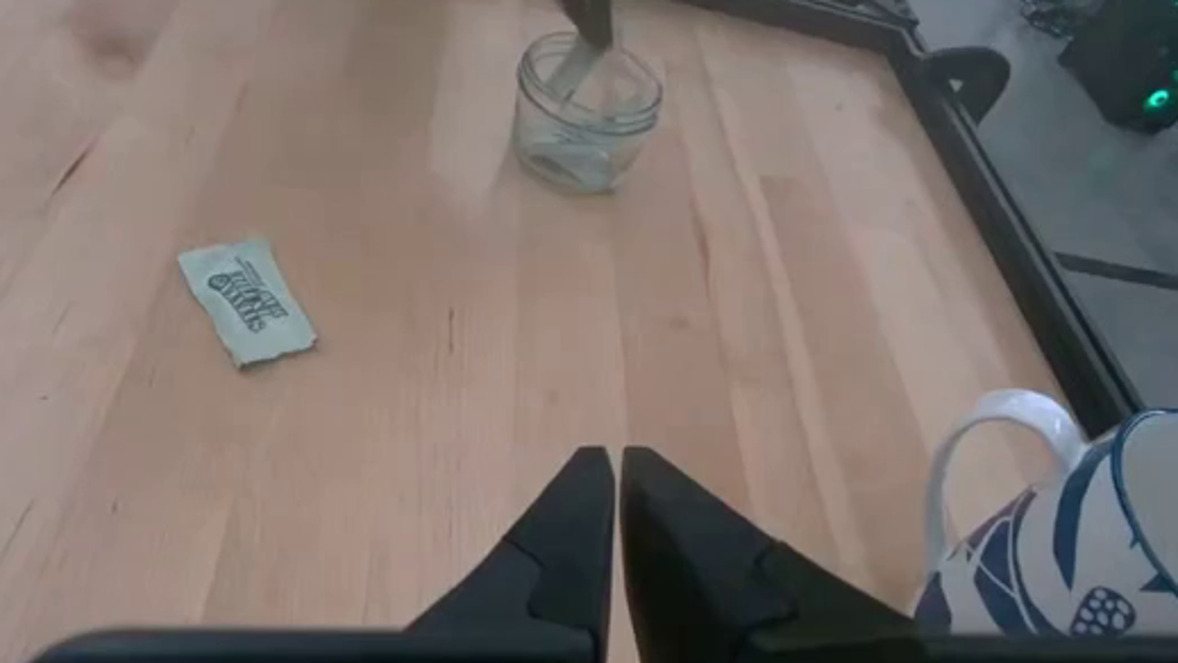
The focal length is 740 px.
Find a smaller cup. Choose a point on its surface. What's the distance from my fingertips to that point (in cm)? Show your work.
Where the fingertips would meet: at (613, 505), depth ≈ 10.9 cm
Smaller cup: at (591, 94), depth ≈ 35.9 cm
Forward = object depth - fingertip depth = 35.9 - 10.9 = 25.0 cm
Right of the fingertips ≈ 1.4 cm
Down from the fingertips ≈ -15.8 cm
Total distance = √(forward² + right² + down²) = √(25.0² + 1.4² + (-15.8)²) = 29.6 cm
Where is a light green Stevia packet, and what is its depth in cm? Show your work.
Location: (262, 325)
Opposite edges: (212, 318), (283, 281)
Apparent size = √((283 - 212)² + (318 - 281)²) = 80 px
Actual size ≈ 3.1 cm
Depth = focal length × actual size / apparent size = 740 × 3.1 / 80 = 28.7 cm
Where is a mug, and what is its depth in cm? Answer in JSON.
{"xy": [1120, 552], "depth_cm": 18.2}
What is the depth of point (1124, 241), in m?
2.37
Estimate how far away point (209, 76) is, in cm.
36.3
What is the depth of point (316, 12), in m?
0.42
